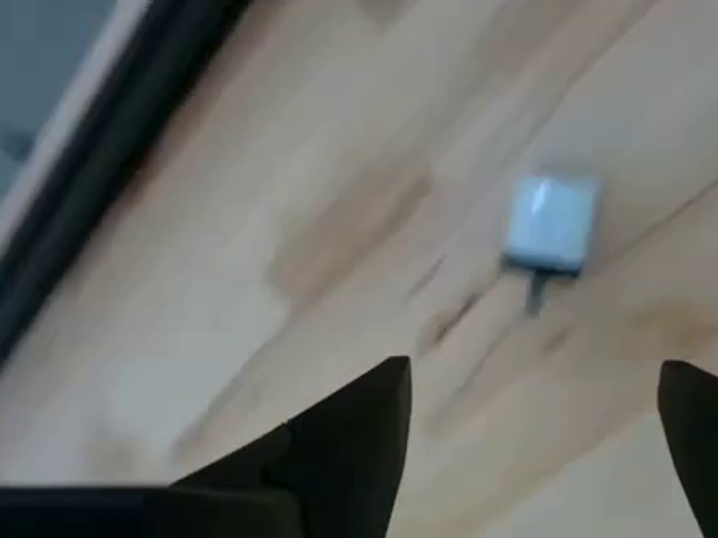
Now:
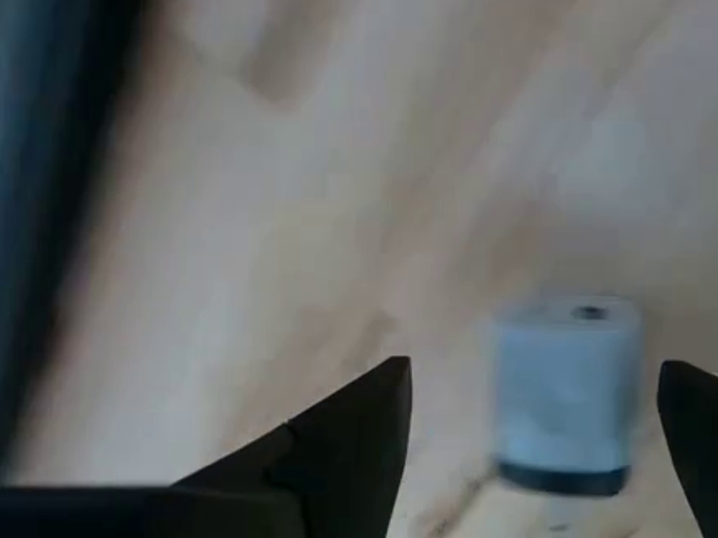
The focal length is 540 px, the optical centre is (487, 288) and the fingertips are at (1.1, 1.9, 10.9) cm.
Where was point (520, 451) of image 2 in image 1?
[520, 242]
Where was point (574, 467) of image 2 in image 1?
[553, 260]
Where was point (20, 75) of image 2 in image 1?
out of view
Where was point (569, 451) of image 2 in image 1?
[554, 247]
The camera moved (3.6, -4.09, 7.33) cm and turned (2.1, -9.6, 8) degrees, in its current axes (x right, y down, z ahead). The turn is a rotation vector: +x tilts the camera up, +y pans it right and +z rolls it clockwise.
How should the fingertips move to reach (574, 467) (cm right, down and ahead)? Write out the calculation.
In image 1: (553, 260)
Lens distortion: small
Without the rotation = (553, 260) rotated by (-2.1, 9.6, -8) degrees = (644, 264)
Parallax in y = 264 - 467 = -203 px
Pixels from centre = 264 - 288 = -24 px
Depth = (focal length * move down - pixels from centre * move ahead) / parallax = (540 * (-4.09) - (-24) * 7.33) / (-203) = (-2208.6 - (-175.92)) / (-203) = -2032.68 / (-203) = 10.0 cm
Right of the camera = (x - centre x) * depth / focal length = (574 - 487) * 10.0 / 540 = 1.6 cm
Down from the camera = (y - centre y) * depth / focal length = (467 - 288) * 10.0 / 540 = 3.3 cm
From the fingertips = (right, down, depth) - fingertips = (1.6, 3.3, 10.0) - (1.1, 1.9, 10.9) = (0.5, 1.4, -0.9) cm
Between the fingers? maybe
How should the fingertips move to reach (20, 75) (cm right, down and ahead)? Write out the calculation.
In image 1: out of view, so can't triangulate
Depth by eye ~ 15.4 cm
Right of the camera ~ -13.5 cm
Down from the camera ~ -6.2 cm
From the fingertips = (right, down, depth) - fingertips = (-13.5, -6.2, 15.4) - (1.1, 1.9, 10.9) = (-14.6, -8.1, 4.5) cm
Between the fingers? no
